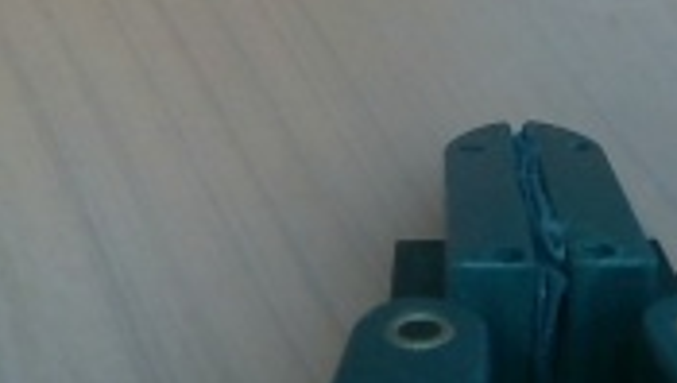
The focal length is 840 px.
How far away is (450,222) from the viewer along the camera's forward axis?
79 mm

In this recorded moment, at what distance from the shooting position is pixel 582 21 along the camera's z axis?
11.9 centimetres

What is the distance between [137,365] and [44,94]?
3.9 centimetres

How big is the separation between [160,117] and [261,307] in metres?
0.029

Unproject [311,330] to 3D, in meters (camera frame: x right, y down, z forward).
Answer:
(-0.003, 0.018, 0.112)

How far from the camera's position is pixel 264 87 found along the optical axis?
0.119 metres

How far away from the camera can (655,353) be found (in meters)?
0.065

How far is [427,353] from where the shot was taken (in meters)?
0.067

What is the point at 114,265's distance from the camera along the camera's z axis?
0.114 metres

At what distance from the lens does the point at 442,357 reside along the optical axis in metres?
0.066

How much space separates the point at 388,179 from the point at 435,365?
2.07 inches

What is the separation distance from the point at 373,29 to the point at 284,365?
0.157 feet

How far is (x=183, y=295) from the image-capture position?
113 millimetres

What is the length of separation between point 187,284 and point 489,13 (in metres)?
0.056

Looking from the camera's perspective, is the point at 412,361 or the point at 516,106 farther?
the point at 516,106

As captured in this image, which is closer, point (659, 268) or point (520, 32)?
point (659, 268)

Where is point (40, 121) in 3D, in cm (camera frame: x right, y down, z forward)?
(-3.9, -1.0, 11.8)

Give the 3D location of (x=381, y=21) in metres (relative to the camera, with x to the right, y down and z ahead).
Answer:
(0.006, -0.025, 0.120)

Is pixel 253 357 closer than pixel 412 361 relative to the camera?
No

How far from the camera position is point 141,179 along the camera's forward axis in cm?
11.6
